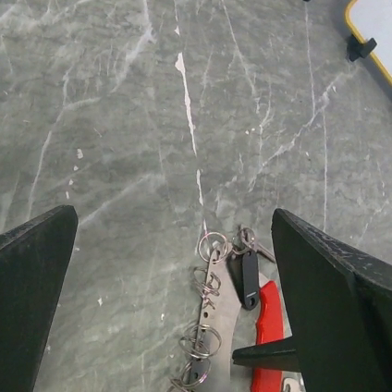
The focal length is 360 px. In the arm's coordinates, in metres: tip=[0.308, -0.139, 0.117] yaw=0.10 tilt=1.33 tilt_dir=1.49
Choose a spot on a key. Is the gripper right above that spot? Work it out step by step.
Key: pixel (249, 279)
Spot straight below the gripper: (91, 256)
Offset right in the picture ≈ 0.133 m
Offset up in the picture ≈ -0.004 m
Picture right, in the arm's axes = (cos(yaw), sin(yaw)) = (cos(0.10), sin(0.10)) = (0.995, 0.100)
Picture up, in the arm's axes = (-sin(yaw), cos(yaw)) = (-0.100, 0.995)
Move = offset right × picture right + offset up × picture up = 0.133 × (0.995, 0.100) + (-0.004) × (-0.100, 0.995) = (0.133, 0.009) m
Target = tip + move = (0.308, -0.139) + (0.133, 0.009) = (0.441, -0.130) m
Length of the move = √(0.133² + 0.009²) = 0.133 m
Lined up (within 0.02 m)? 0.133 ≥ 0.02, so no
